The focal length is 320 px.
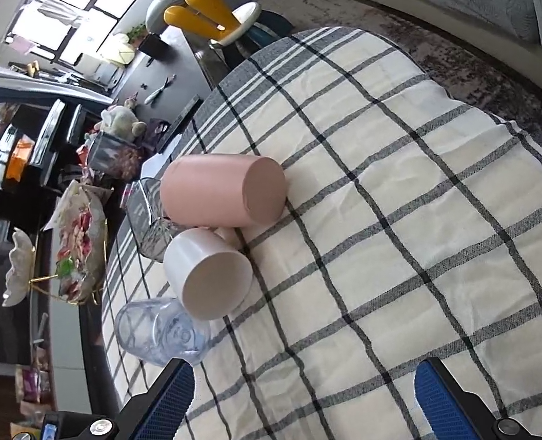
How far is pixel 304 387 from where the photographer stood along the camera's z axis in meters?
0.212

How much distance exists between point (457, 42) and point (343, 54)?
736 mm

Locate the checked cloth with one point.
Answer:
(428, 242)

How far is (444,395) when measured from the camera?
6.6 centimetres

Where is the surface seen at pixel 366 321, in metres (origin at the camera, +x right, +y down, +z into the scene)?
(0.065, 0.068, 0.199)

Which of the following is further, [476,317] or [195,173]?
[195,173]

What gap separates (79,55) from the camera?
11.151ft

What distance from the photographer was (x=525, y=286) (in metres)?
0.138

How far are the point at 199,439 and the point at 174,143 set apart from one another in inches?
23.03

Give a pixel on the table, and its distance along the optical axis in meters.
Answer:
(454, 232), 0.179 meters

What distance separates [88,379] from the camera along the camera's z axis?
1333 mm

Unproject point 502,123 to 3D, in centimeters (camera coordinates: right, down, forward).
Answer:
(15.9, -7.8, 17.4)

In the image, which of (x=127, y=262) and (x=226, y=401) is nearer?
(x=226, y=401)

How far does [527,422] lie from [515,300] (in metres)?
0.076

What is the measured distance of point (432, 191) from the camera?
0.646ft

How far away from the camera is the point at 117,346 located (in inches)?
16.82

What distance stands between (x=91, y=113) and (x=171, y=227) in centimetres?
314.4

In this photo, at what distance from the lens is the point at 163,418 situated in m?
0.079

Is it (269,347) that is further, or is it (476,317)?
(269,347)
